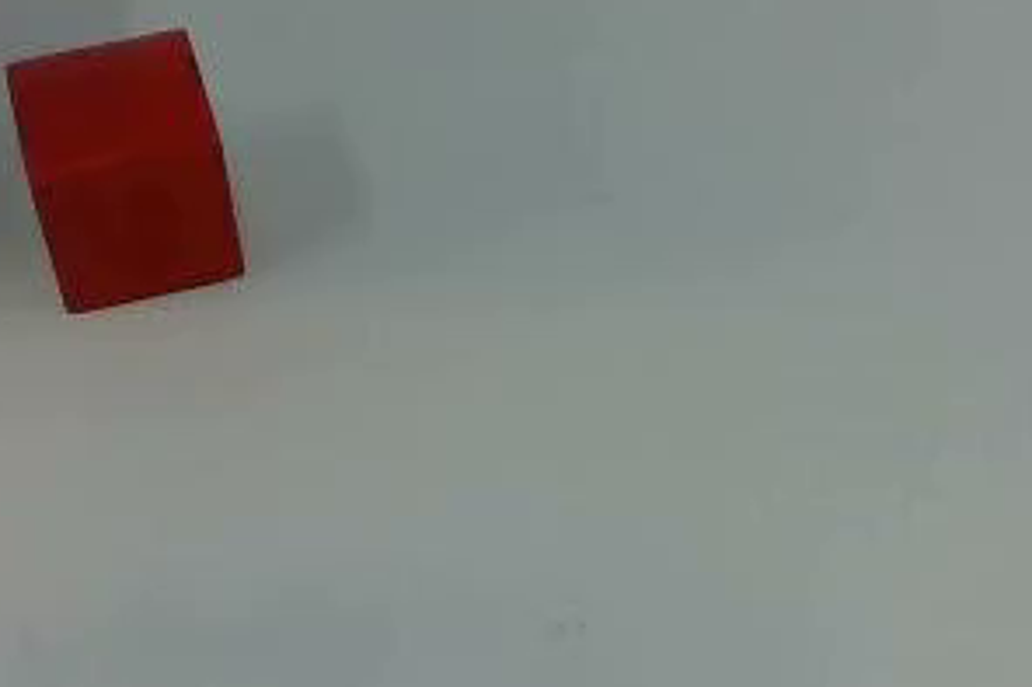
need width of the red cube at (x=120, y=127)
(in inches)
Somewhere near 1.9 in.

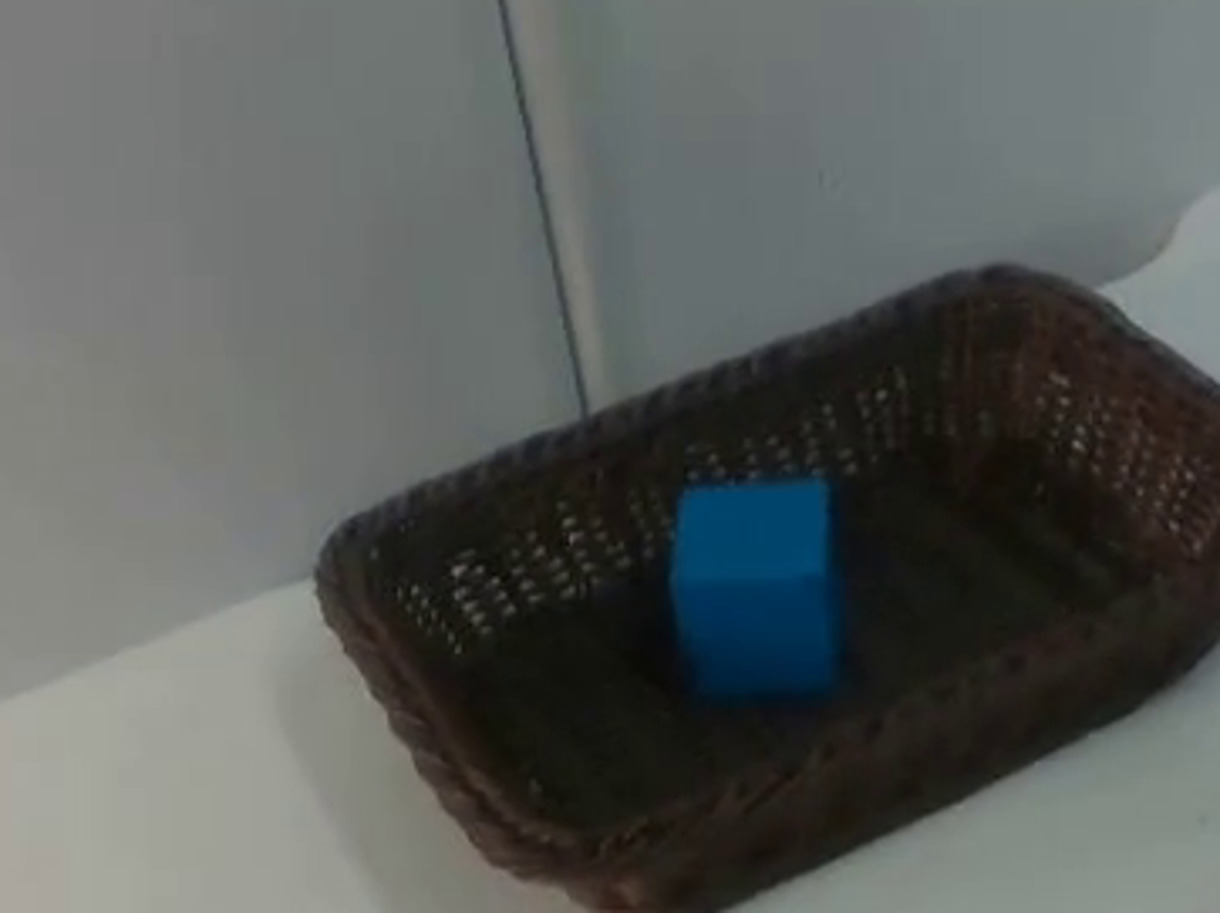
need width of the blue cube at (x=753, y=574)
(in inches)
Somewhere near 2.0 in.

